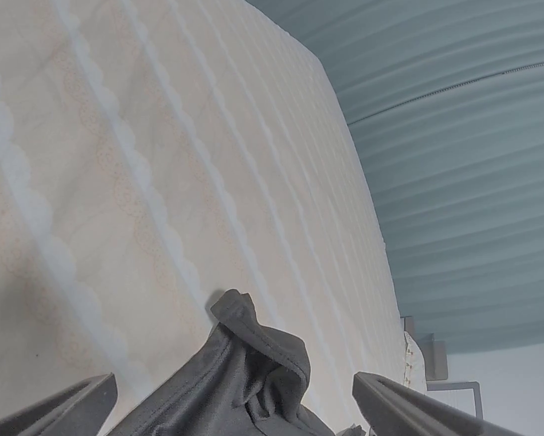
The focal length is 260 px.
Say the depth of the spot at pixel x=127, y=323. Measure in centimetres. Maybe 12.9 centimetres.
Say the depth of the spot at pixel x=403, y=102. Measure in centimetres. Maybe 125.5 centimetres.
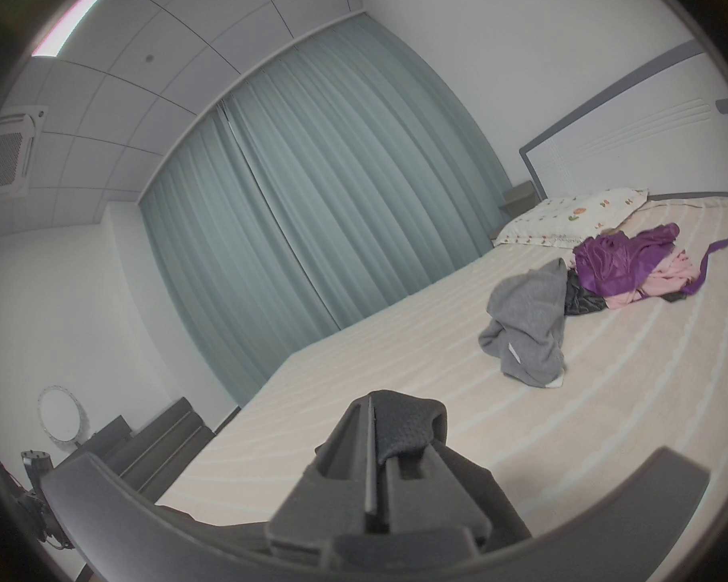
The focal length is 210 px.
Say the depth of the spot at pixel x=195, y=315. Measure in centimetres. Maybe 182.3 centimetres.
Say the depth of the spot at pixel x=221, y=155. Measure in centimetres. Maybe 145.2 centimetres.
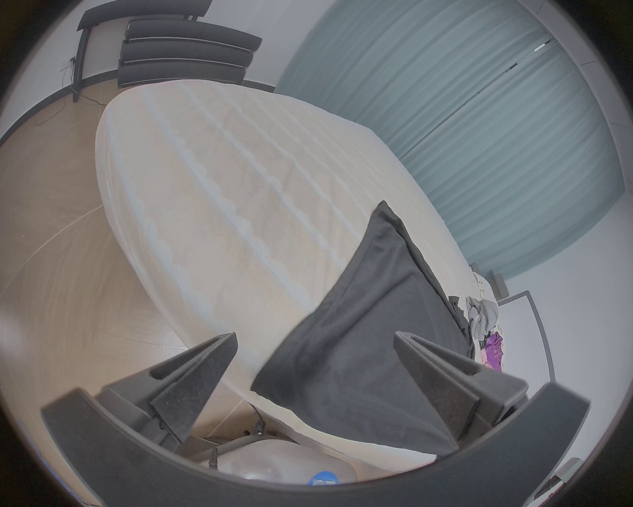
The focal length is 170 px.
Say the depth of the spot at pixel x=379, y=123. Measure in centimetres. Maybe 125.7 centimetres.
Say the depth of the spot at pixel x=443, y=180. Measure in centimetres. Maybe 121.6 centimetres.
